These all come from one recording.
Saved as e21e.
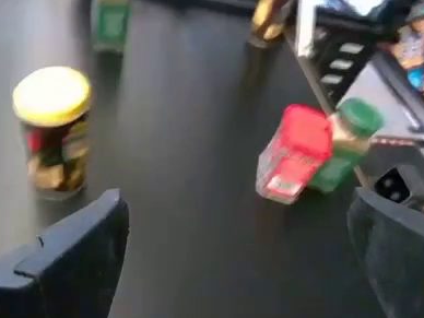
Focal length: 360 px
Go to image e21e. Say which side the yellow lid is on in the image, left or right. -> left
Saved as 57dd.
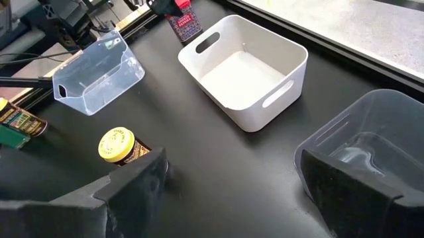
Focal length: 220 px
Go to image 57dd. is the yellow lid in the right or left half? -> left
